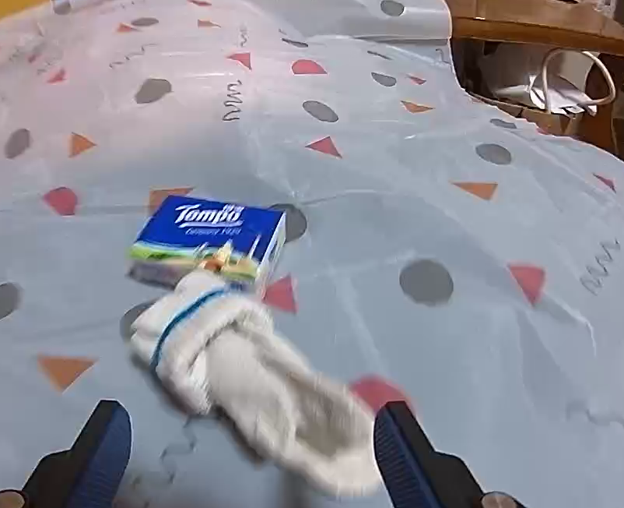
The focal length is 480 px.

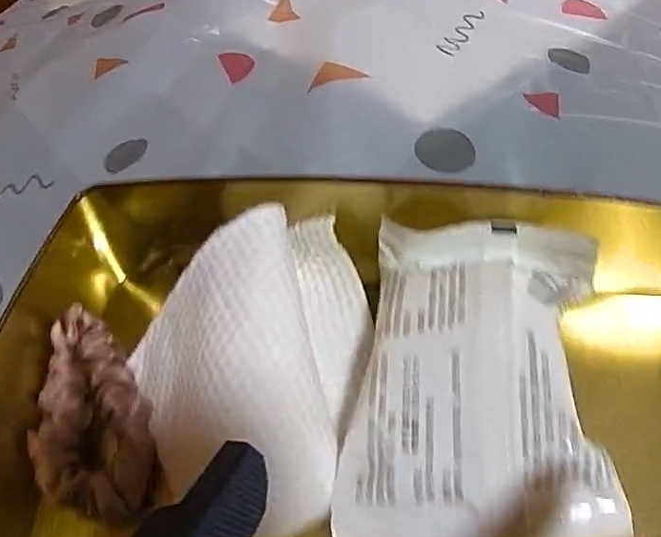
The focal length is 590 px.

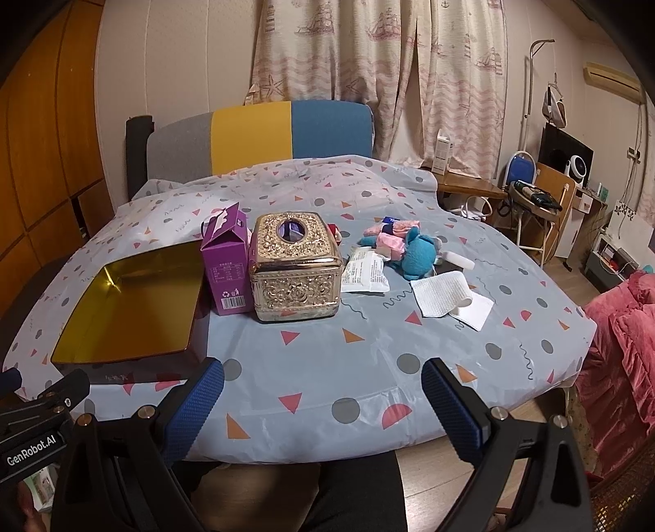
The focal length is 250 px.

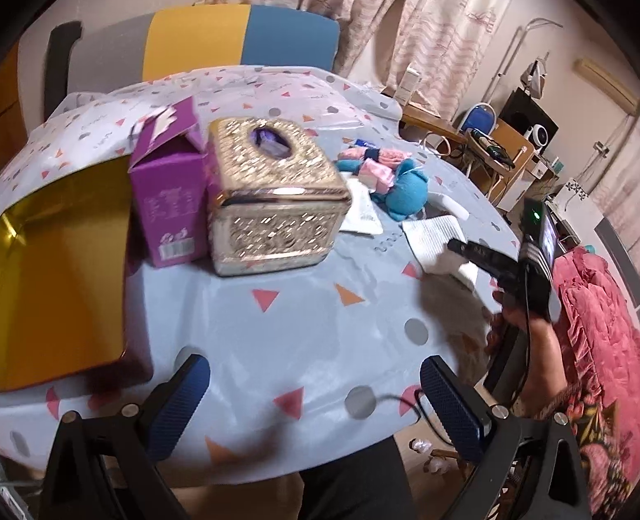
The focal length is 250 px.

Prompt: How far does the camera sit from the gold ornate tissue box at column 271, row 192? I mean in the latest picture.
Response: The camera is 18.4 centimeters from the gold ornate tissue box at column 271, row 192.

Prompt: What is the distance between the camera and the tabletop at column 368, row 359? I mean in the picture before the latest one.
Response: Somewhere near 30.7 centimeters.

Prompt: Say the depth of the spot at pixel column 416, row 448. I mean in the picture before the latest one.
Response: The depth is 68.0 centimeters.

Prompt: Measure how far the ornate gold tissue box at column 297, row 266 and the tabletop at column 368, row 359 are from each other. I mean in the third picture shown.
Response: Around 14.8 centimeters, point to point.

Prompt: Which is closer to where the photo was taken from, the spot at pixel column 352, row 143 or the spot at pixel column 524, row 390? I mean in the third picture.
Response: The spot at pixel column 524, row 390, by the look of it.

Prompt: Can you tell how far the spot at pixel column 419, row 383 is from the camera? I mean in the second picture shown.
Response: About 17.2 centimeters from the camera.

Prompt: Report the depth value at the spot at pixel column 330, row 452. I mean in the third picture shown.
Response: Roughly 23.1 centimeters from the viewpoint.

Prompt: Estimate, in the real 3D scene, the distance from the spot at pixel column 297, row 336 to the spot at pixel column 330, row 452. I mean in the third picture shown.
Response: Somewhere around 16.2 centimeters.

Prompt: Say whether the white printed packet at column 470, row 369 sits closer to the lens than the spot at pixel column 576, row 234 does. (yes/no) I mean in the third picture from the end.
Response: yes

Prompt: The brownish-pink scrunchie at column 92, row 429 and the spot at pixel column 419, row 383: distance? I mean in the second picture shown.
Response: 12.2 centimeters or so.

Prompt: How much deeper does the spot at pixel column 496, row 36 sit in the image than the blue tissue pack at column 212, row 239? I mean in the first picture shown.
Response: 38.9 centimeters farther.

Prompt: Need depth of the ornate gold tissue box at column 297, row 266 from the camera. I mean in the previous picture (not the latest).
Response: Somewhere near 30.9 centimeters.

